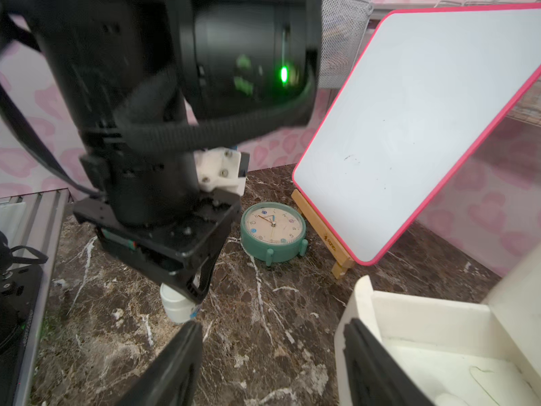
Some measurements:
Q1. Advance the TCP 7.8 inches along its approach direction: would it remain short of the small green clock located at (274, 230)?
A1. Yes.

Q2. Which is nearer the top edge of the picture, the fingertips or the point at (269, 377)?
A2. The fingertips.

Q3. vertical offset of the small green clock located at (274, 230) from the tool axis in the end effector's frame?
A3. Down by 5.6 inches.

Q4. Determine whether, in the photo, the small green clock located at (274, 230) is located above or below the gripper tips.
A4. Above.

